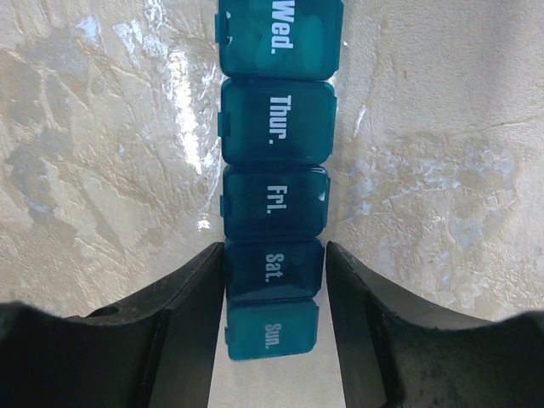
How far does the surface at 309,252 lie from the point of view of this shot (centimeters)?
Looks like 13.4 cm.
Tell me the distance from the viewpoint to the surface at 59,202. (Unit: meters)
I'd estimate 0.152 m.
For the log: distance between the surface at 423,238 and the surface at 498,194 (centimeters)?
About 3.7 cm.
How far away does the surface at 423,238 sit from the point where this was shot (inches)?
Close to 6.1 in.
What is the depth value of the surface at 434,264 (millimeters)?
Roughly 160 mm from the viewpoint.
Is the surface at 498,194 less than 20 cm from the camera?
yep
